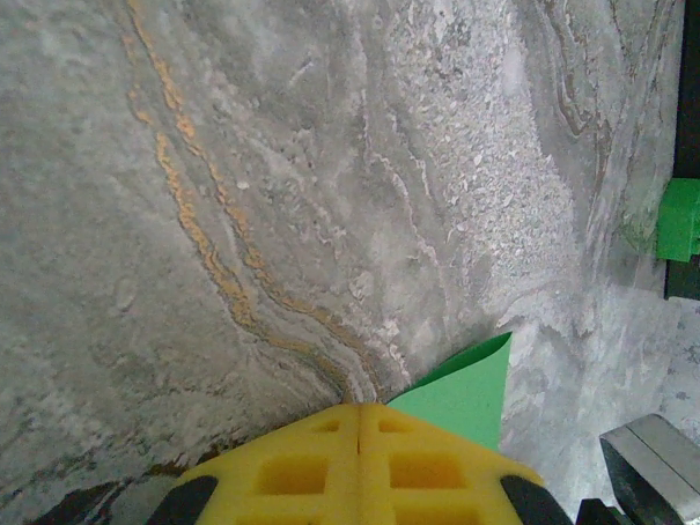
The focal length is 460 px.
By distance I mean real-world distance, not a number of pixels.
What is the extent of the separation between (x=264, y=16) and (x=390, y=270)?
2.10 inches

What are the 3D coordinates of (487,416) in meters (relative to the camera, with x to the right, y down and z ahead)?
(0.045, 0.050, 0.147)

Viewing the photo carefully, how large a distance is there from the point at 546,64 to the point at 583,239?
0.087 metres

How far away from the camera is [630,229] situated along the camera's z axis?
0.249 metres

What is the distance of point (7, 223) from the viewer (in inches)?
1.84

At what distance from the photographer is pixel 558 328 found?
18.9 centimetres

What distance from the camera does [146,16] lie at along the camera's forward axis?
53 mm

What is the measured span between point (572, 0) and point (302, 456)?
0.492ft

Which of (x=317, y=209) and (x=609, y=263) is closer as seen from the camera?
(x=317, y=209)

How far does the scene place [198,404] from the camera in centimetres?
6.8

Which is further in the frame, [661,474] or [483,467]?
[661,474]

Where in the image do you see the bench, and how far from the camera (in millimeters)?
(205,155), 61 millimeters

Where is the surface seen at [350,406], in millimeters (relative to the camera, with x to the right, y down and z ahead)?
(0, 28, 88)

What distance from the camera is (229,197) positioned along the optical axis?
0.065 metres

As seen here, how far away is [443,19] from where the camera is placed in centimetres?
9.3

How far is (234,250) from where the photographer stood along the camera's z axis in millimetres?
68

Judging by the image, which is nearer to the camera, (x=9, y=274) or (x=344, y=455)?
(x=9, y=274)
